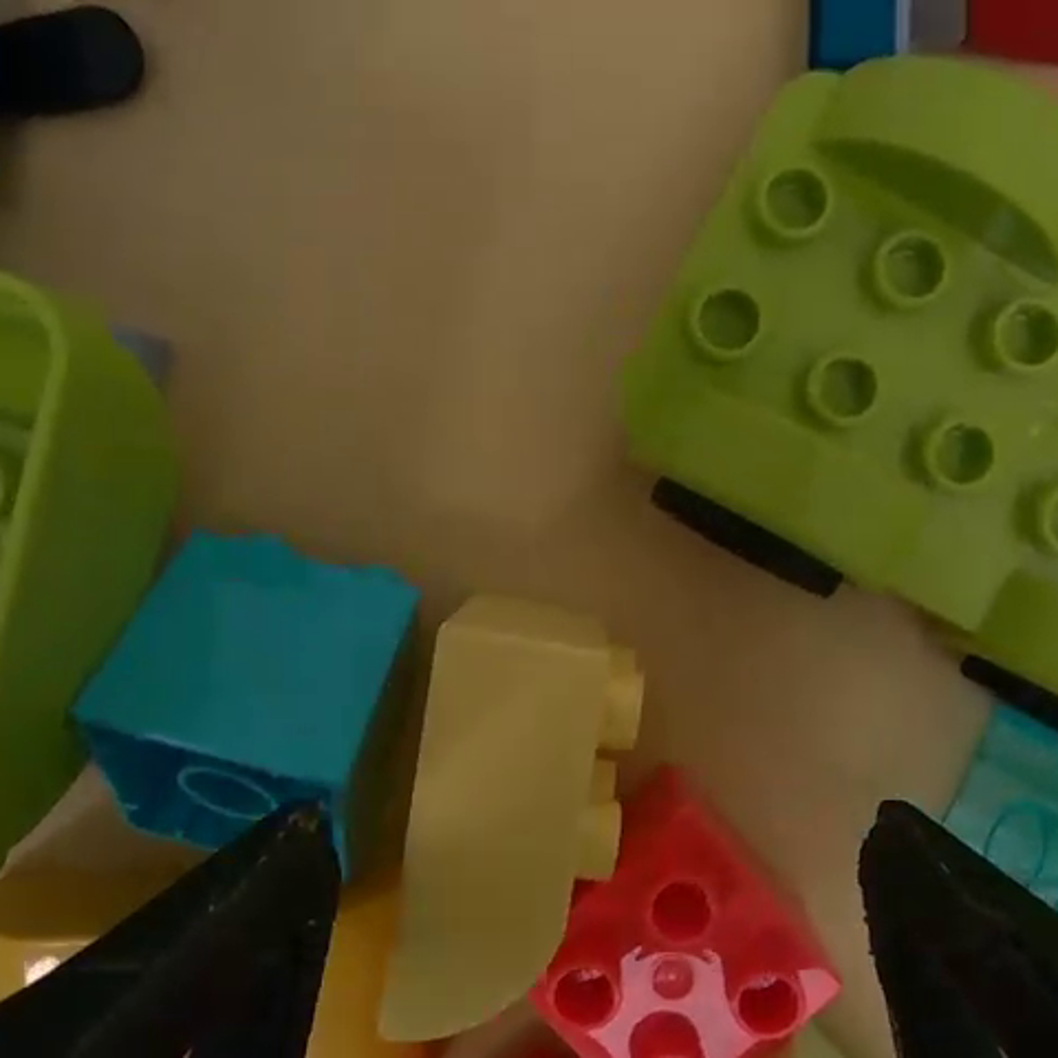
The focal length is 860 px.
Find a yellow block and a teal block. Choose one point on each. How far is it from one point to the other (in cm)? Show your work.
Yellow block: pixel (494, 814), depth ≈ 9.8 cm
Teal block: pixel (250, 673), depth ≈ 10.8 cm
Gap in the image plane ≈ 3.5 cm
Depth gap = 10.8 - 9.8 = 1.0 cm
Distance = √(gap in the image plane² + depth gap²) = √(3.5² + 1.0²) = 3.6 cm
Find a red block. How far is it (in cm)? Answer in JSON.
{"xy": [684, 937], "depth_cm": 10.7}
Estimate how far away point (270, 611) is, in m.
0.11
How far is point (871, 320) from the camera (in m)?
0.11
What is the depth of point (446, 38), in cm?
12.5
